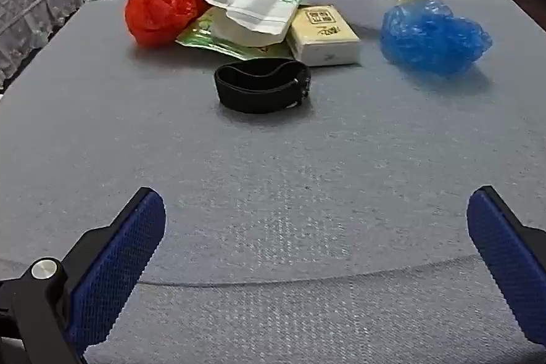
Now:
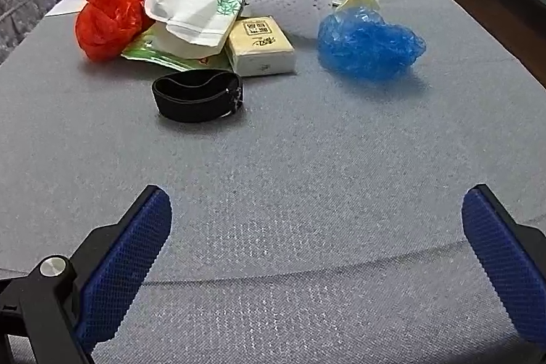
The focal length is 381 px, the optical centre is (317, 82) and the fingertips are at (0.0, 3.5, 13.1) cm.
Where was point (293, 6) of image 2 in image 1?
out of view
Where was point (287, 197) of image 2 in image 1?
[362, 193]
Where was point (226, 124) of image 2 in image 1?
[293, 116]
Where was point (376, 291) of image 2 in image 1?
[454, 290]
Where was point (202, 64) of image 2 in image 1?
[263, 52]
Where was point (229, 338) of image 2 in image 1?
[299, 341]
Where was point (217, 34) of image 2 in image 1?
[280, 22]
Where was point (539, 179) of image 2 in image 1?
out of view
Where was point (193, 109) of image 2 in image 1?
[260, 99]
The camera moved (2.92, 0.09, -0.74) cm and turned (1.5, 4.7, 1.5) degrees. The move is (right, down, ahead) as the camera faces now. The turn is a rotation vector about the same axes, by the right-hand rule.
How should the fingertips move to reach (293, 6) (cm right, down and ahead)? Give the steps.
Match in image 1: out of view, so can't triangulate
Depth by eye ~ 37.1 cm
Right of the camera ~ -2.4 cm
Down from the camera ~ -7.6 cm
Offset = (right, down, depth) - fingertips = (-2.4, -7.6, 37.1) - (0.0, 3.5, 13.1) = (-2.4, -11.1, 24.0) cm
Between the fingers? no
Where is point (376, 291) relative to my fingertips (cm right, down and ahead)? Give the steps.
Match in image 1: (454, 290)
Lens distortion: too large to triangulate
Depth by eye ~ 17.2 cm
Right of the camera ~ 3.0 cm
Down from the camera ~ 10.7 cm
Offset = (right, down, depth) - fingertips = (3.0, 10.7, 17.2) - (0.0, 3.5, 13.1) = (3.0, 7.2, 4.1) cm
Between the fingers? no
